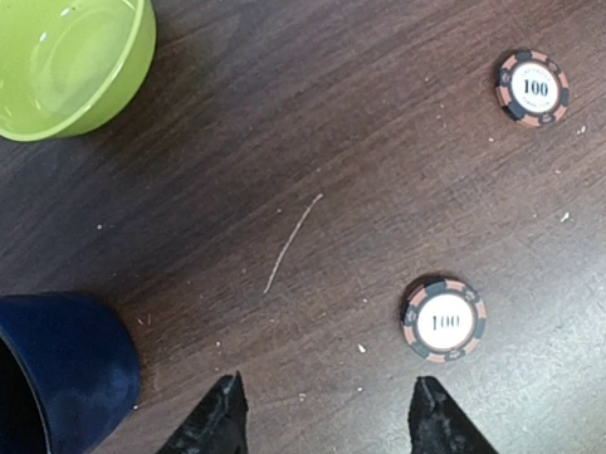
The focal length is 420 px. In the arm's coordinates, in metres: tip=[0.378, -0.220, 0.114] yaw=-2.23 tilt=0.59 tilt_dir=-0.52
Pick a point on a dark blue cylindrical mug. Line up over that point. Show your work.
Dark blue cylindrical mug: at (33, 376)
Spot straight below the gripper: (346, 323)
Error right in the image ≈ -0.107 m
Error up in the image ≈ -0.015 m
Image right, in the arm's axes = (cos(yaw), sin(yaw)) = (cos(-2.23), sin(-2.23)) = (-0.612, -0.790)
Image up, in the arm's axes = (-sin(yaw), cos(yaw)) = (0.790, -0.612)
Move = error right * image right + error up * image up = -0.107 * (-0.612, -0.790) + (-0.015) * (0.790, -0.612) = (0.054, 0.094) m
Goal = tip + move = (0.378, -0.220) + (0.054, 0.094) = (0.432, -0.126) m
Length of the move = sqrt(0.054^2 + 0.094^2) = 0.108 m
Already lined up (within 0.02 m)? 0.108 >= 0.02, so no
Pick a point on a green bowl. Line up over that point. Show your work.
Green bowl: at (67, 37)
Spot straight below the gripper: (346, 323)
Error right in the image ≈ -0.162 m
Error up in the image ≈ 0.154 m
Image right, in the arm's axes = (cos(yaw), sin(yaw)) = (cos(-2.23), sin(-2.23)) = (-0.612, -0.790)
Image up, in the arm's axes = (-sin(yaw), cos(yaw)) = (0.790, -0.612)
Move = error right * image right + error up * image up = -0.162 * (-0.612, -0.790) + 0.154 * (0.790, -0.612) = (0.221, 0.034) m
Goal = tip + move = (0.378, -0.220) + (0.221, 0.034) = (0.599, -0.186) m
Length of the move = sqrt(0.221^2 + 0.034^2) = 0.224 m
Already lined up (within 0.02 m)? 0.224 >= 0.02, so no
